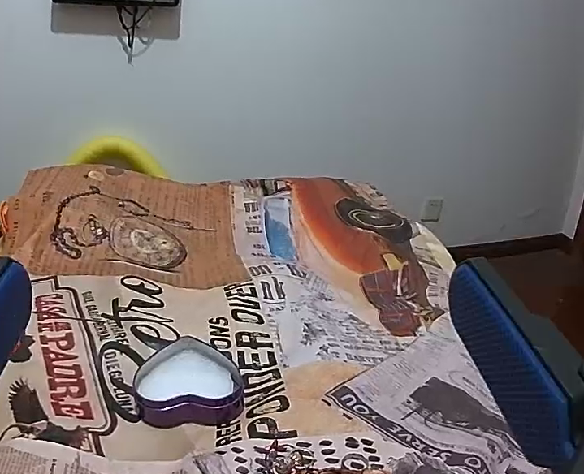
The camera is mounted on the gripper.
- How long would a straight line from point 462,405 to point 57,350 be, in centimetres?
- around 42 cm
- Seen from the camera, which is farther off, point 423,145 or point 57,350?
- point 423,145
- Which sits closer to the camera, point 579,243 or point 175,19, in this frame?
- point 175,19
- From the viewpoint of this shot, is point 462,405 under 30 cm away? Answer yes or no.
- no
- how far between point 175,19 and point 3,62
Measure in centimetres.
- around 59 cm
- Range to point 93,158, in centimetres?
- around 154 cm
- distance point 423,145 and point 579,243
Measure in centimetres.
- around 105 cm
